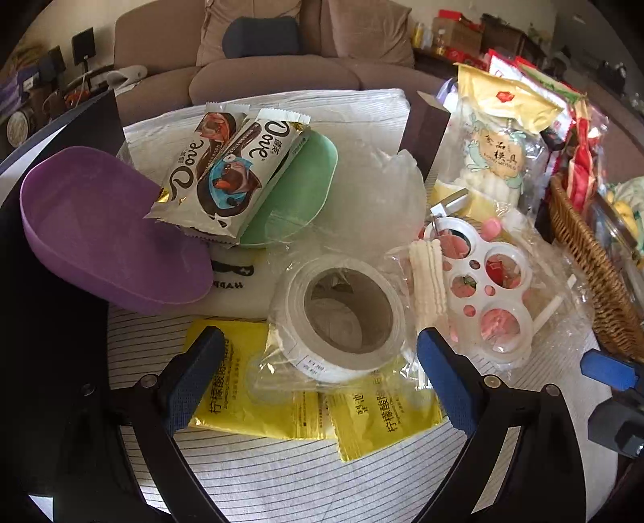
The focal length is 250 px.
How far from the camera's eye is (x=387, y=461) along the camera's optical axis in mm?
100

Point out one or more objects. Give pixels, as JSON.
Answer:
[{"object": "striped cloth", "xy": [281, 474]}]

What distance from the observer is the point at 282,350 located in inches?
4.15

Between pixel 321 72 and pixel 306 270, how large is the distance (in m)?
0.945

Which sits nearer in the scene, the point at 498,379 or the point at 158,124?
the point at 498,379

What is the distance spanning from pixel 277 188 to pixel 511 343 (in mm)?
182

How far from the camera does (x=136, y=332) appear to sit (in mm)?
127

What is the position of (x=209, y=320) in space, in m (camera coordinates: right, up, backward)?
(-0.064, -0.035, -0.130)

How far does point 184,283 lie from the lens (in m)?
0.120

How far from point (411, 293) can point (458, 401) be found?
0.078 m

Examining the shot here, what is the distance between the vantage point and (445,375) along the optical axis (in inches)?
3.07

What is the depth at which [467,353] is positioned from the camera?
0.112m

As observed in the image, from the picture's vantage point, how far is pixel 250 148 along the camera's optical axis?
152mm

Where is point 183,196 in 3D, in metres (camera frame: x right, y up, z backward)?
(-0.094, 0.043, -0.149)

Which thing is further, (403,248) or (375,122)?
(375,122)

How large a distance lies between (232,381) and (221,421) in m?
0.021

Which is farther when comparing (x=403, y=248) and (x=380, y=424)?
(x=403, y=248)

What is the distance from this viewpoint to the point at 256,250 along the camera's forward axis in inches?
6.20
